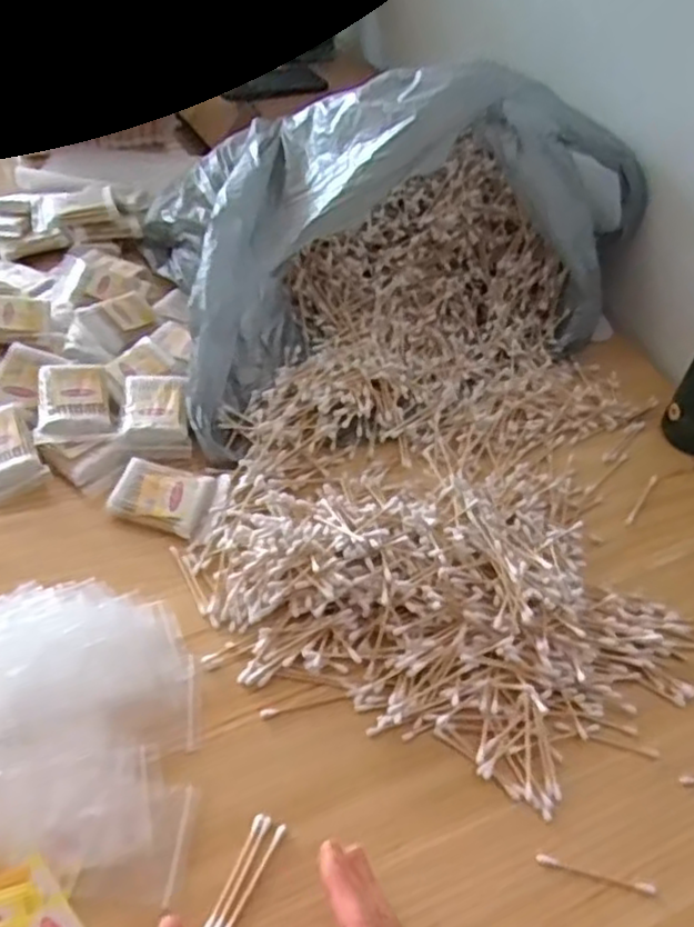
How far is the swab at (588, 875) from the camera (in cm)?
46.7
